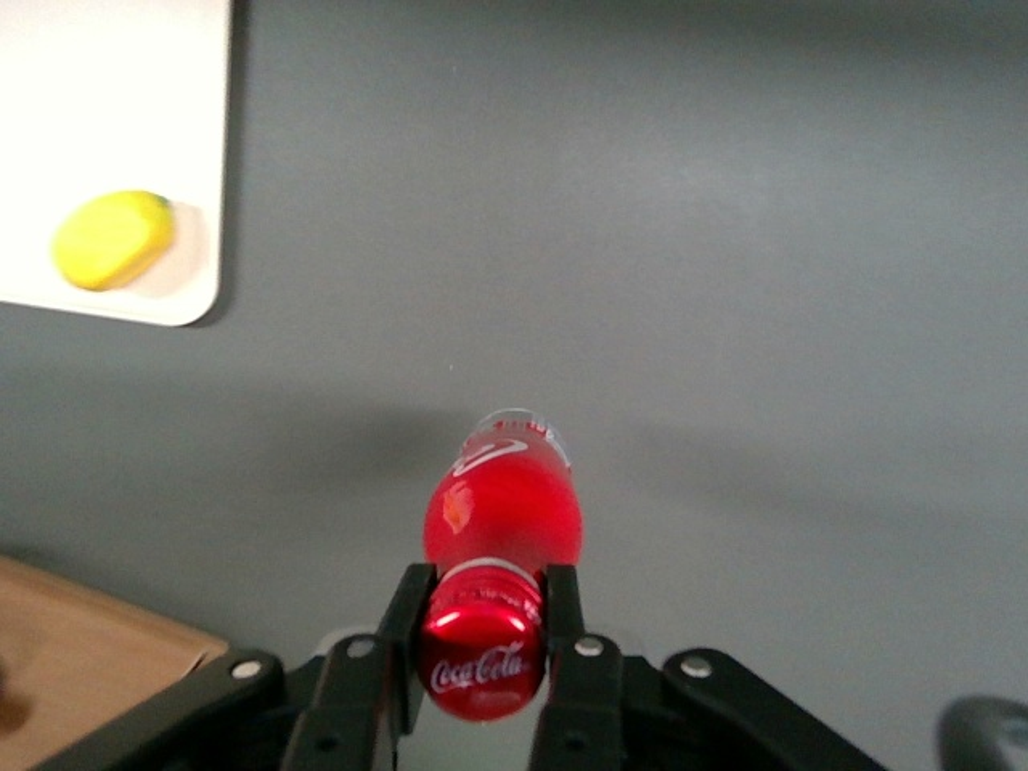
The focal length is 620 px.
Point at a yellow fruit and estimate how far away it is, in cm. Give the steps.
Location: (119, 232)
Endpoints: (69, 281), (155, 195)
Span in the image = √((155 − 69)² + (281 − 195)²) = 122 px
Real span ≈ 7.9 cm
Distance = focal length × real span / span in the image = 620 × 7.9 / 122 = 40.1 cm
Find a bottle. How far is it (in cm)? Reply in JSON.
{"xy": [505, 514], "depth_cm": 16.9}
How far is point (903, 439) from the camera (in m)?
0.476
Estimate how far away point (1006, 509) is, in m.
0.490
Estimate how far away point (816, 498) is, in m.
0.486
